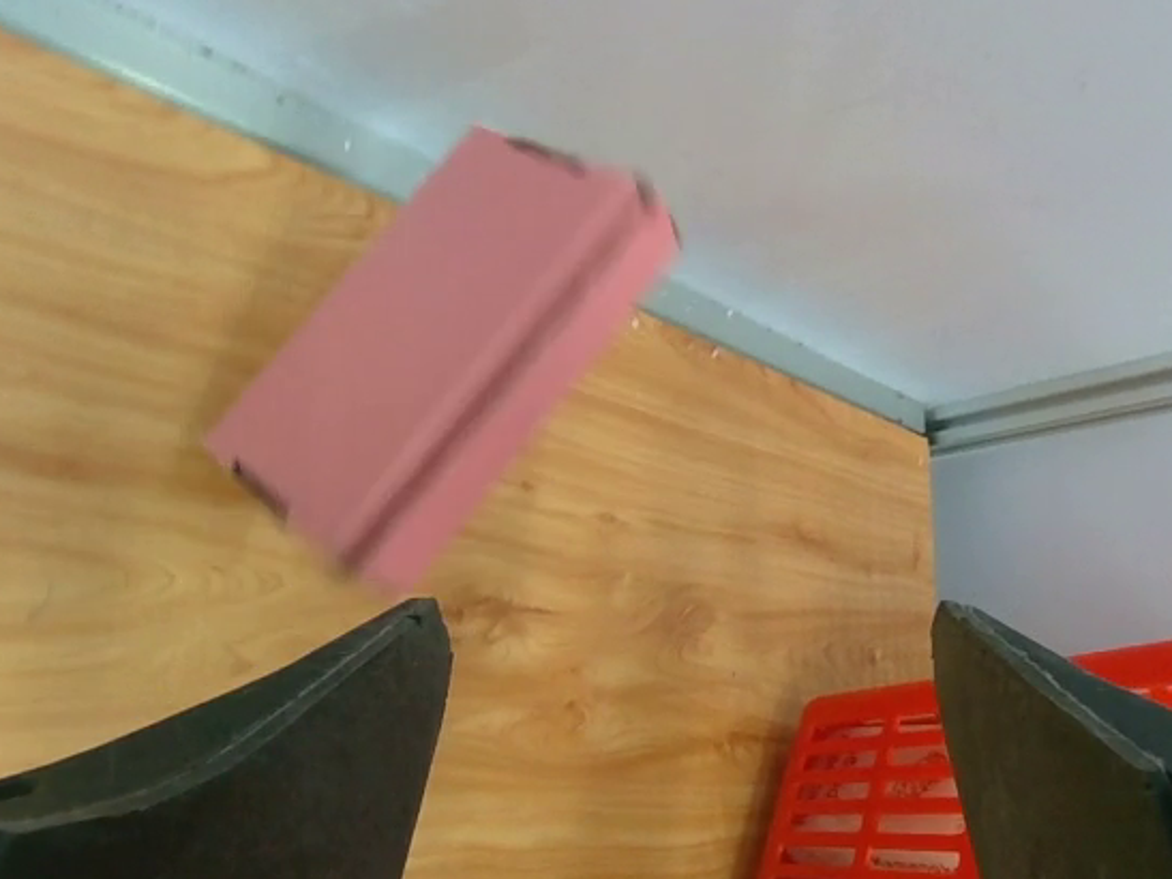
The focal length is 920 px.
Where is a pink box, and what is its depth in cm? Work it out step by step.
Location: (373, 429)
Edges: (297, 528), (586, 166)
Apparent size = √((586 - 297)² + (528 - 166)²) = 463 px
Actual size ≈ 13.2 cm
Depth = focal length · actual size / apparent size = 920 · 13.2 / 463 = 26.2 cm
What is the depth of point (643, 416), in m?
0.424
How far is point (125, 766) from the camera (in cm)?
8.0
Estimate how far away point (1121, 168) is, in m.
0.378
